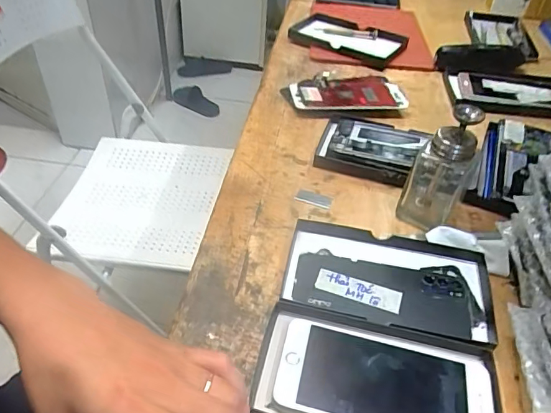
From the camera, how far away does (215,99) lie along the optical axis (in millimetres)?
2021

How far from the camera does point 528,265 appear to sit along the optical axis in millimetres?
374

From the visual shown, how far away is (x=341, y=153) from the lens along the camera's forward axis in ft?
1.79

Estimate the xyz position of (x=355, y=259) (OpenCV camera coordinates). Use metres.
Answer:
(0.077, 0.051, 0.444)

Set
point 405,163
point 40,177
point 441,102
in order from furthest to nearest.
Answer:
1. point 40,177
2. point 441,102
3. point 405,163

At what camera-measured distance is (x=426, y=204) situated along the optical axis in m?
0.49

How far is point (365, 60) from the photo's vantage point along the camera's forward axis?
73.5 centimetres

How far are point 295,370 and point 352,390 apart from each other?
4.4 centimetres

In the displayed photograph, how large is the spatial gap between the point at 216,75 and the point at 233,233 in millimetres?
1687

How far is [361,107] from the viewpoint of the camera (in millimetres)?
630

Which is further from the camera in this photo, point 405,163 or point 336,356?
point 405,163

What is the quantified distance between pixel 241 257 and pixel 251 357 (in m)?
0.11

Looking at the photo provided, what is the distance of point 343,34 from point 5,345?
712 mm

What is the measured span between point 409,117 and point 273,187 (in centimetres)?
25.3

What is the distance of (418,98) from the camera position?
26.42 inches

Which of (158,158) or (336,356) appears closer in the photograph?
(336,356)

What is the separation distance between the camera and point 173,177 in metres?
1.00

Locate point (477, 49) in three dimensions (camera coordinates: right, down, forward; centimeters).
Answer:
(30.1, -23.3, 71.8)

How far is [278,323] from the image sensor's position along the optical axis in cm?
37.4

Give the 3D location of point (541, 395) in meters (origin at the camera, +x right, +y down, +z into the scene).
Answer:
(0.179, 0.127, 0.308)

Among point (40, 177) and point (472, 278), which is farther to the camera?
point (40, 177)

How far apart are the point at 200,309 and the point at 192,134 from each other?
1576mm

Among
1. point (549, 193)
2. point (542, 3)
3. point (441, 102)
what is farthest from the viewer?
point (542, 3)
